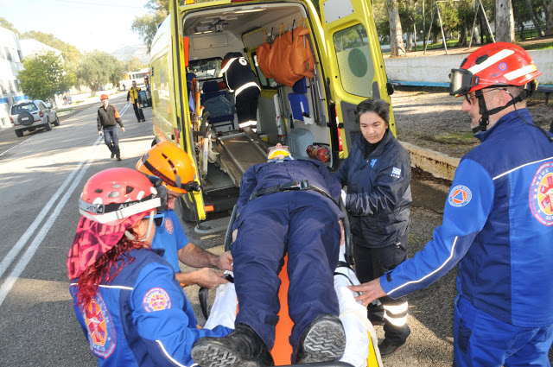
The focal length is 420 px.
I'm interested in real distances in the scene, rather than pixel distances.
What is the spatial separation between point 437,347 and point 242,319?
177cm

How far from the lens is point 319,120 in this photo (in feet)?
19.9

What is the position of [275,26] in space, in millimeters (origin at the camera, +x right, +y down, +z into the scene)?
(-22, -2675, 7129)

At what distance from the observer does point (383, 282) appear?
2.21m

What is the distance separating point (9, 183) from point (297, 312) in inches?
452

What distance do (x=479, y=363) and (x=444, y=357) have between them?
1180 millimetres

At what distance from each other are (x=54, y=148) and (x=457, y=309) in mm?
17617

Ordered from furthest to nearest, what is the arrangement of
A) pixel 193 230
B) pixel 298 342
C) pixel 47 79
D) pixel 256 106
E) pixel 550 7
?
pixel 47 79 → pixel 550 7 → pixel 256 106 → pixel 193 230 → pixel 298 342

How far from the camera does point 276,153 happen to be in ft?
12.2

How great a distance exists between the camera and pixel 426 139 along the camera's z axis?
8.51 m

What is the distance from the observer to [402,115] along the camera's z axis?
12.1 m

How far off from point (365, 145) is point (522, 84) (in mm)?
1429

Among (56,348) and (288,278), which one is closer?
(288,278)

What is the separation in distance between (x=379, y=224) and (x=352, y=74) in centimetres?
239

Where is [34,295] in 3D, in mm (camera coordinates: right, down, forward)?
(-2778, 1292, 4820)

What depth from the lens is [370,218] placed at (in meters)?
3.16

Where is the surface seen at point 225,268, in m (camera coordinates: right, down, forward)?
(-0.35, 0.59, 2.92)

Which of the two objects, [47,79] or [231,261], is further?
[47,79]

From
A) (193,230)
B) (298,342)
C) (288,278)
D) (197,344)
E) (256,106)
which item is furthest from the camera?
(256,106)

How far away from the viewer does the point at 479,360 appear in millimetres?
1945

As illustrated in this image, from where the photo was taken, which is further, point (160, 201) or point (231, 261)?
point (231, 261)

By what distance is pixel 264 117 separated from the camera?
8828mm

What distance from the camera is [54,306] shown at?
453 cm
